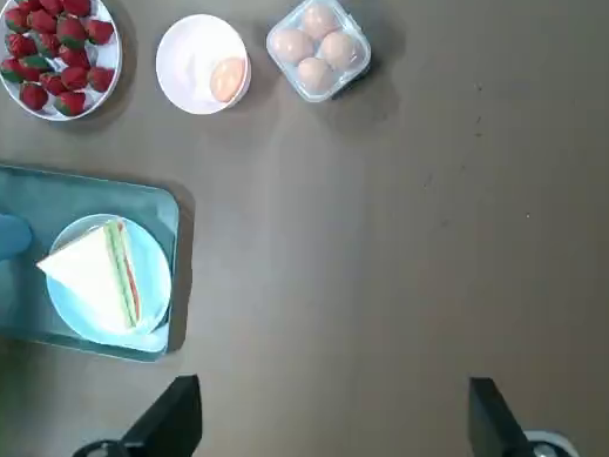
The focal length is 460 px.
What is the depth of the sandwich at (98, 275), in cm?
59.3
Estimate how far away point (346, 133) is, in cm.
58.4
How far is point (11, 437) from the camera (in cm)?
69.5
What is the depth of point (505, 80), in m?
0.554
